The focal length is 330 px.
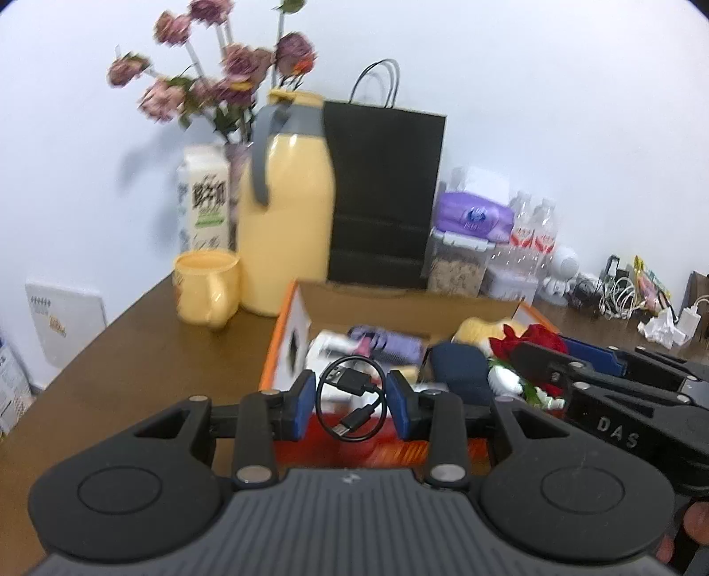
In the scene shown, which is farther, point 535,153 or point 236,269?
point 535,153

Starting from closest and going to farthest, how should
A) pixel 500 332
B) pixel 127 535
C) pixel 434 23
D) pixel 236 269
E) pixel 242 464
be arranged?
1. pixel 127 535
2. pixel 242 464
3. pixel 500 332
4. pixel 236 269
5. pixel 434 23

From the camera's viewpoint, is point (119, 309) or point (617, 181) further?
point (119, 309)

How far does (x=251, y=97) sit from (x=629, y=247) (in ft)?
3.182

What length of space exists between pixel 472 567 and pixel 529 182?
756 millimetres

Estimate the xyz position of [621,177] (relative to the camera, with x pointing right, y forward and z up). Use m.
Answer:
(0.696, 0.600, 0.308)

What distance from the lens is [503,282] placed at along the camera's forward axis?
57.6 cm

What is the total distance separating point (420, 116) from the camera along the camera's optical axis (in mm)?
480

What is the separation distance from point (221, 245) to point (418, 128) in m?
0.387

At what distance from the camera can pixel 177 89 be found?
376 mm

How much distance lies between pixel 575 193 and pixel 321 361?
702 millimetres

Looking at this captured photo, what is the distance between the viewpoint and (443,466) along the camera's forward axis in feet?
0.204

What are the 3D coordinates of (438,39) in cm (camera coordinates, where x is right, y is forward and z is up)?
(17.6, 50.5, 52.3)

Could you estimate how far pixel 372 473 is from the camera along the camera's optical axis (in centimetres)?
6.0

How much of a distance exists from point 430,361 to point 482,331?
0.089m

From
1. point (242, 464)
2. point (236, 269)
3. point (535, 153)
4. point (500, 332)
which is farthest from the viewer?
point (535, 153)

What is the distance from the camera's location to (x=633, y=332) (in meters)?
0.566

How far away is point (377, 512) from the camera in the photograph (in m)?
0.049

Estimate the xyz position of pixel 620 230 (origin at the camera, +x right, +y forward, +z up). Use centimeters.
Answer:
(71.6, 65.5, 17.7)

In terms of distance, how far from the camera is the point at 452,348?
1.142ft

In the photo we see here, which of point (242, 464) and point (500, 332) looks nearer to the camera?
point (242, 464)

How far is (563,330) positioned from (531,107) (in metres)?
0.477

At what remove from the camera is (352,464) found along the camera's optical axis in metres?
0.234
